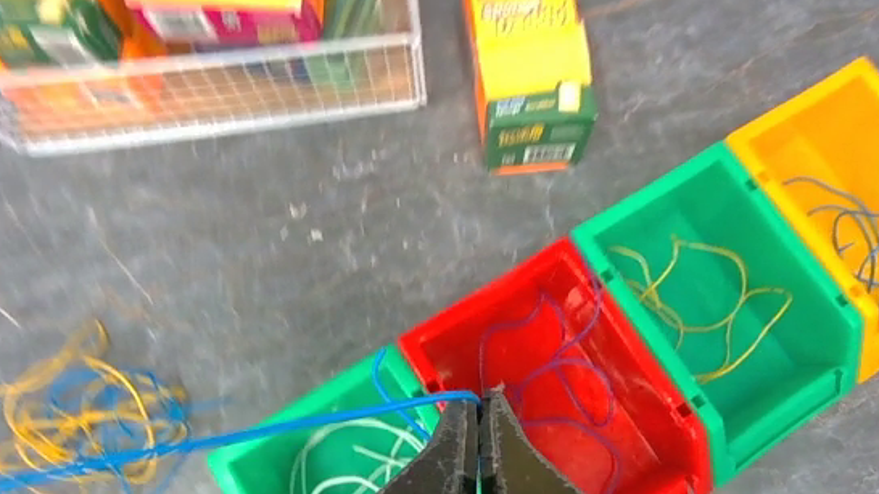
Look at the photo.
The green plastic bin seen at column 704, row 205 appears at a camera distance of 42 cm.
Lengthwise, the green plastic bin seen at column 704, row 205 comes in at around 18 cm.
